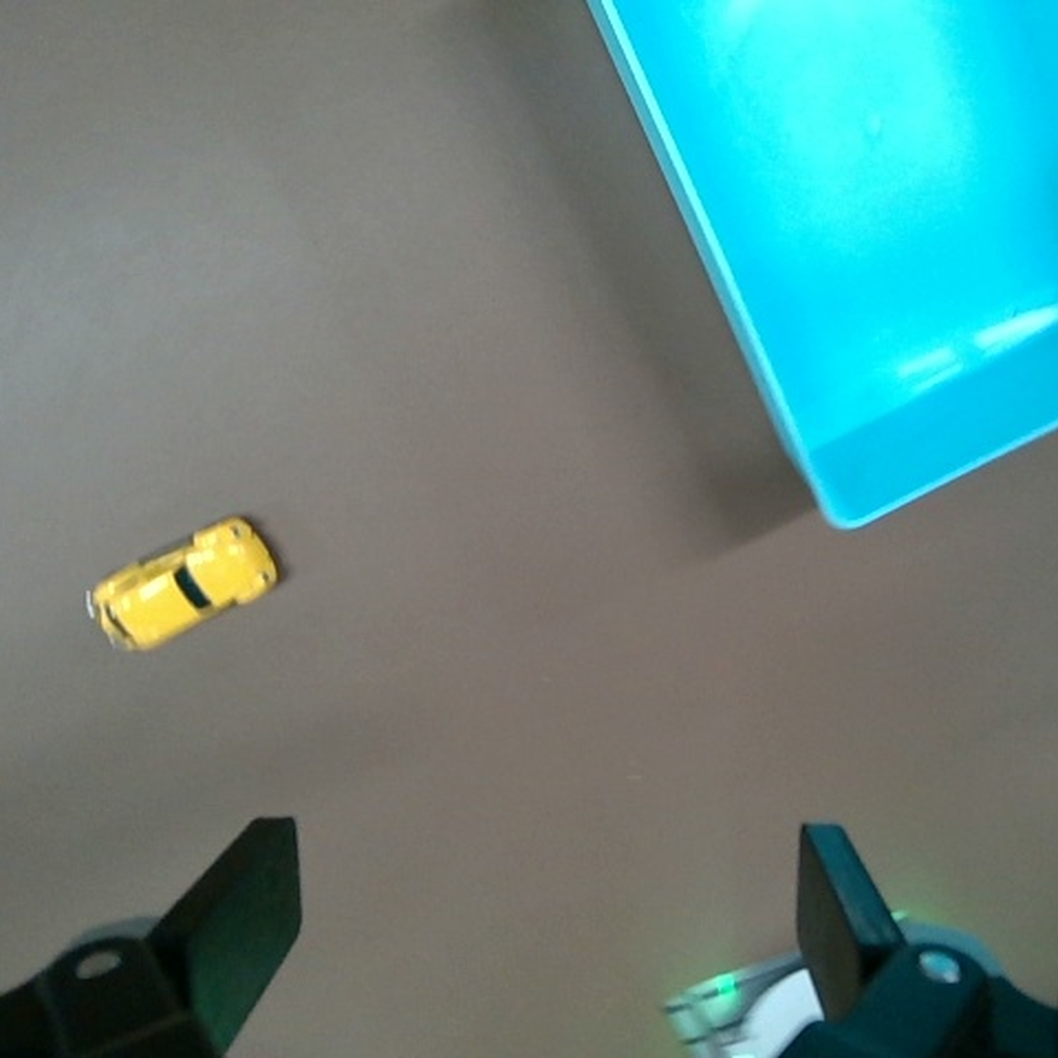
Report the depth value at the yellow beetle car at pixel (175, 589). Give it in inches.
19.1 inches.

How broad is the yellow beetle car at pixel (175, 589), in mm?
47 millimetres.

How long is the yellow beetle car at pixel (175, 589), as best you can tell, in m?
0.106 metres.

